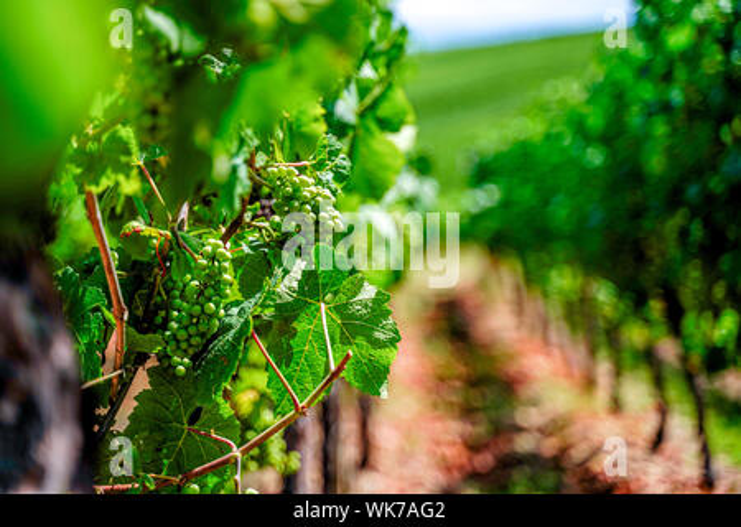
| Euclidean the grape leaf at (344, 331)–the unripe grape bunch at (195, 305) (cm) | 12.8 |
| direct distance the vine stem at (244, 447)–pixel (7, 185) (cm) | 28.7 |
| camera-to-vine stem at (244, 447) distance (cm) | 64.6 |
| depth of the unripe grape bunch at (195, 305) (cm) | 67.5 |
| depth at pixel (89, 30) (cm) | 44.3 |
| distance pixel (2, 89) to pixel (325, 190) (cm) | 31.0 |
